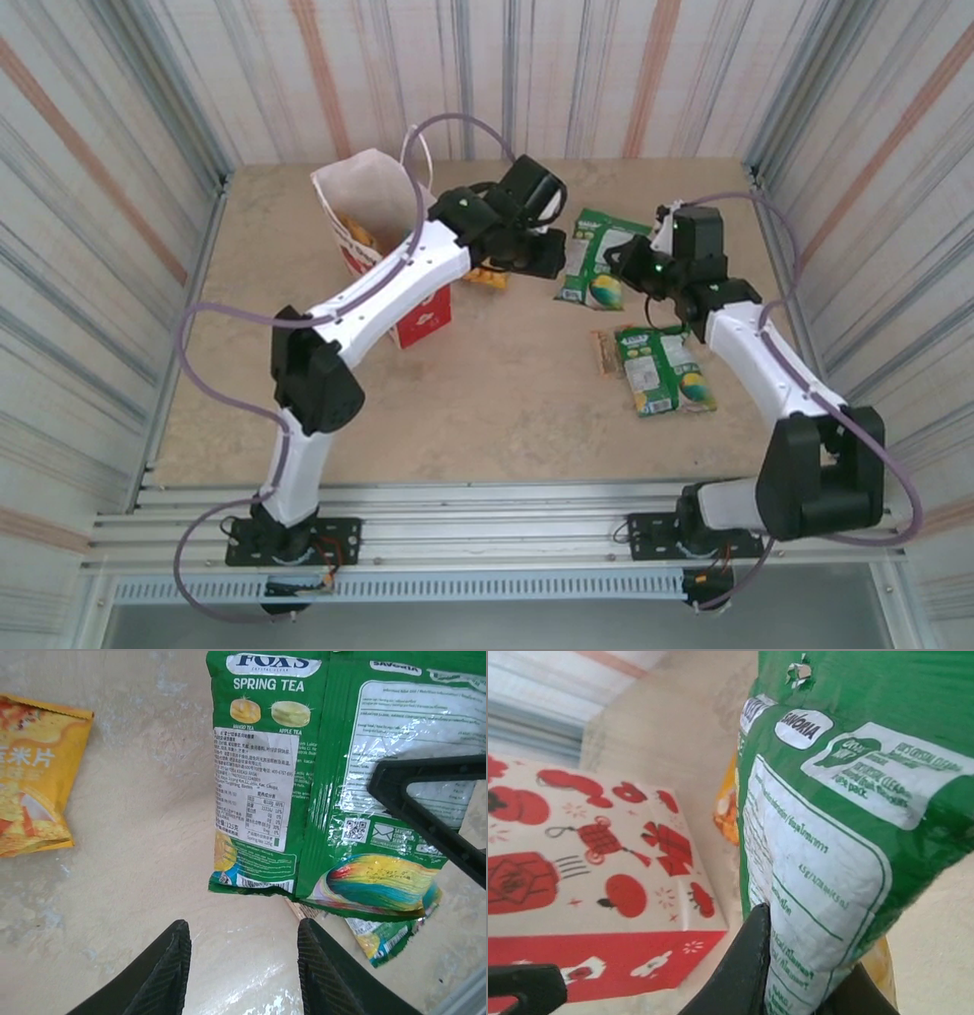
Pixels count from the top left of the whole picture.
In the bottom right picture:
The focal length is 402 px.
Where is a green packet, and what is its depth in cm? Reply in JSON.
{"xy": [870, 814], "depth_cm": 5.8}
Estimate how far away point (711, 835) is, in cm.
44.3
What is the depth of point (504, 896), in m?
0.262
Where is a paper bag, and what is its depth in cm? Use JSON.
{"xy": [565, 885], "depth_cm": 29.7}
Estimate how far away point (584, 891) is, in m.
0.305
